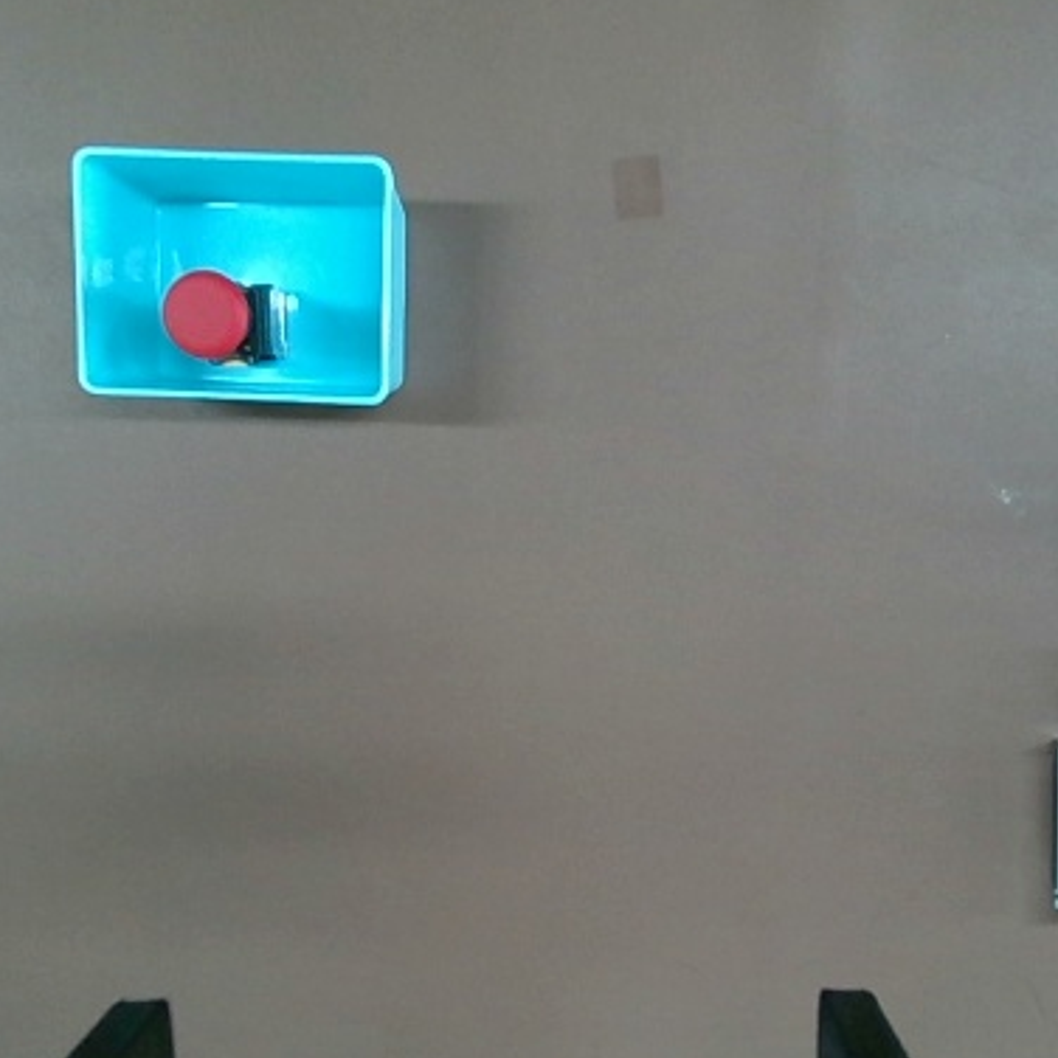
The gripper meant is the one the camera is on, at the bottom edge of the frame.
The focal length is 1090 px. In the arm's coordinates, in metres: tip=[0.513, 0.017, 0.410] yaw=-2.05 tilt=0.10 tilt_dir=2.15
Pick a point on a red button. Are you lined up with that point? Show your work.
Red button: pixel (204, 313)
Going straight down, the gripper lands at: (591, 587)
Error right in the picture ≈ -0.168 m
Error up in the picture ≈ 0.138 m
Picture right, in the arm's axes = (cos(yaw), sin(yaw)) = (cos(-2.05), sin(-2.05)) = (-0.461, -0.887)
Picture up, in the arm's axes = (-sin(yaw), cos(yaw)) = (0.887, -0.461)
Move = error right × picture right + error up × picture up = -0.168 × (-0.461, -0.887) + 0.138 × (0.887, -0.461) = (0.200, 0.085) m
Target = tip + move = (0.513, 0.017) + (0.200, 0.085) = (0.713, 0.102) m
Length of the move = √(0.200² + 0.085²) = 0.217 m
Lined up (within 0.02 m)? 0.217 ≥ 0.02, so no
